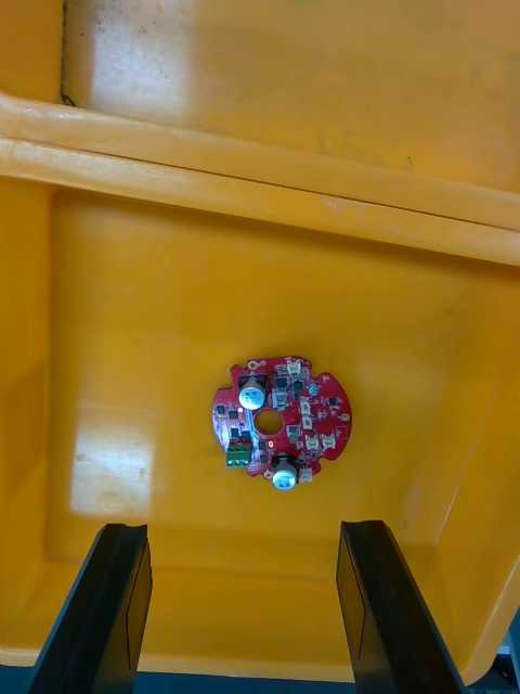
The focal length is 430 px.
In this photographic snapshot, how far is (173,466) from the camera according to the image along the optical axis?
0.30m

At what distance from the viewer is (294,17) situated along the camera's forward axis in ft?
0.71

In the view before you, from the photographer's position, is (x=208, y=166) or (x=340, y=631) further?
(x=340, y=631)

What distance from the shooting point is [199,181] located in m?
0.18

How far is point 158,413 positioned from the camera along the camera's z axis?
286 mm

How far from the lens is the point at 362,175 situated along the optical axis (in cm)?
18.2

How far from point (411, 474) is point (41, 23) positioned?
350mm

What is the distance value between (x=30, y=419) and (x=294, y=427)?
0.545 ft

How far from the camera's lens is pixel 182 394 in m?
0.28

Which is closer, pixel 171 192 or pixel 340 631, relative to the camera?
pixel 171 192

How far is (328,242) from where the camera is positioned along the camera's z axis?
254 mm

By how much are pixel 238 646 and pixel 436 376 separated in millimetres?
230

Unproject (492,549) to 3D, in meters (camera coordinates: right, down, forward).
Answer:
(0.163, 0.143, 0.283)

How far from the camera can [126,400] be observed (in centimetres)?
28.1

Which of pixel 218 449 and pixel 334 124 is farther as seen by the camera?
pixel 218 449

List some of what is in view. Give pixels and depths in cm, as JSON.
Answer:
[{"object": "round red circuit board", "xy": [282, 415], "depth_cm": 27.9}]

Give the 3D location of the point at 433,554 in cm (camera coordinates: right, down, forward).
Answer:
(14.8, 17.5, 33.9)

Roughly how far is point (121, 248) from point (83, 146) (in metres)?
0.08
